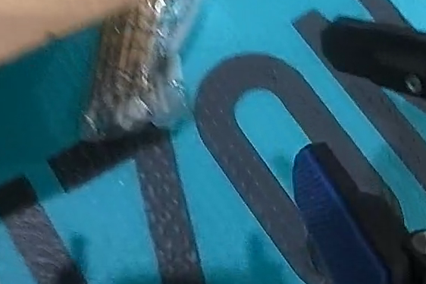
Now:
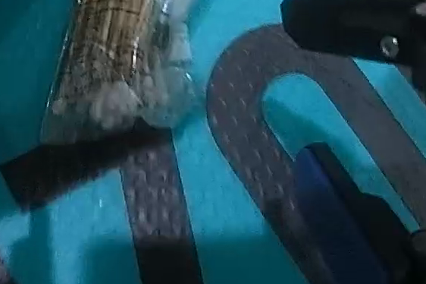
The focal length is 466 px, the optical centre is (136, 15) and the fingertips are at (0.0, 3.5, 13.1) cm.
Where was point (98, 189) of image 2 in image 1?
[120, 173]
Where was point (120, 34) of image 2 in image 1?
[133, 64]
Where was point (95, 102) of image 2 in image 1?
[117, 112]
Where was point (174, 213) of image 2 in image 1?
[173, 190]
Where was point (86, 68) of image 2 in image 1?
[110, 88]
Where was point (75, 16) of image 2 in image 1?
[99, 50]
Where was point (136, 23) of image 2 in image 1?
[144, 56]
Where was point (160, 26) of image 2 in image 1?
[161, 57]
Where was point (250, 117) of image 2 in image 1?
[226, 121]
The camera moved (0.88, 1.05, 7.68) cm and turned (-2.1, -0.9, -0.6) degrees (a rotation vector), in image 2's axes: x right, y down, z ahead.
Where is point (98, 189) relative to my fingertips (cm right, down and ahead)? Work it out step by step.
In image 1: (120, 173)
Lens distortion: large, but it has little effect on this depth
With the camera's turn undone = (120, 173) rotated by (2.1, 0.9, 0.6) degrees = (126, 154)
Shift in y = 154 - 189 = -35 px
Pixels from centre = 154 - 15 = 139 px
Depth = (focal length * move down - pixels from centre * move ahead) / shift = (466 * 1.05 - 139 * 7.68) / (-35) = (489.3 - 1067.52) / (-35) = -578.22 / (-35) = 16.5 cm
Right of the camera: about -1.4 cm
Down from the camera: about 6.5 cm
Offset = (right, down, depth) - fingertips = (-1.4, 6.5, 16.5) - (0.0, 3.5, 13.1) = (-1.4, 3.0, 3.4) cm
If I closed now, would that point be between the fingertips? no
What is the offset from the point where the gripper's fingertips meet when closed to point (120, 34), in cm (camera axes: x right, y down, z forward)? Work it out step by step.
In image 1: (133, 64)
Lens distortion: small
With the camera's turn undone = (133, 64) rotated by (2.1, 0.9, 0.6) degrees = (140, 47)
Shift in x = 140 - 120 = 20 px
Pixels from centre = 140 - 136 = 4 px
Depth = (focal length * move right - pixels from centre * move ahead) / shift = (466 * 0.88 - 4 * 7.68) / 20 = (410.08 - 30.72) / 20 = 379.36 / 20 = 19.0 cm
Right of the camera = (x - centre x) * depth / focal length = (120 - 136) * 19.0 / 466 = -0.7 cm
Down from the camera = (y - centre y) * depth / focal length = (34 - 15) * 19.0 / 466 = 0.8 cm
Offset = (right, down, depth) - fingertips = (-0.7, 0.8, 19.0) - (0.0, 3.5, 13.1) = (-0.7, -2.7, 5.9) cm
If I closed now, would that point be between the fingertips? no
